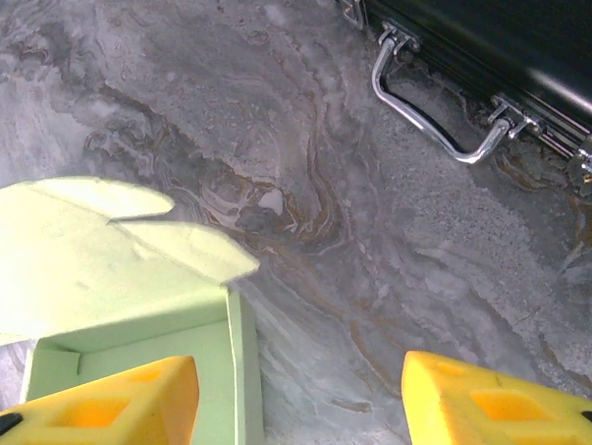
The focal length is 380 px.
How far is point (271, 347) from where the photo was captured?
25.7 centimetres

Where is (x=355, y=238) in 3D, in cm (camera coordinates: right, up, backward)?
(4.0, -1.1, -25.9)

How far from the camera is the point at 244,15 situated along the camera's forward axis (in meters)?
0.358

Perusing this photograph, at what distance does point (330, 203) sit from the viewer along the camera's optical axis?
0.273m

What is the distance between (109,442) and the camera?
57 millimetres

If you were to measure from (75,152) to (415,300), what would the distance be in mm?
353

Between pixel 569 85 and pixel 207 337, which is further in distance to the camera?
pixel 207 337

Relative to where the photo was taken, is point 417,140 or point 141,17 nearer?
point 417,140

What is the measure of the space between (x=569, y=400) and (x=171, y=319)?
9.72 inches

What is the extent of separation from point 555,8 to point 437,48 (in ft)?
0.204

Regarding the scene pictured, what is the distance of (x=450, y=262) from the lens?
23.4 cm

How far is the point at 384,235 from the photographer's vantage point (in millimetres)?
253

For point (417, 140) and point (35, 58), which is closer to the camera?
point (417, 140)

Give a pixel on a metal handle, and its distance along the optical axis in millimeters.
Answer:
[409,111], 261 millimeters

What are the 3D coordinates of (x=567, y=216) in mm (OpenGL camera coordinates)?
(157, 3, -219)

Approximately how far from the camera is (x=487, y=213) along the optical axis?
0.770 ft

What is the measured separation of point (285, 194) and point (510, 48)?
0.164 meters

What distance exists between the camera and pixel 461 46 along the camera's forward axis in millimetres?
218
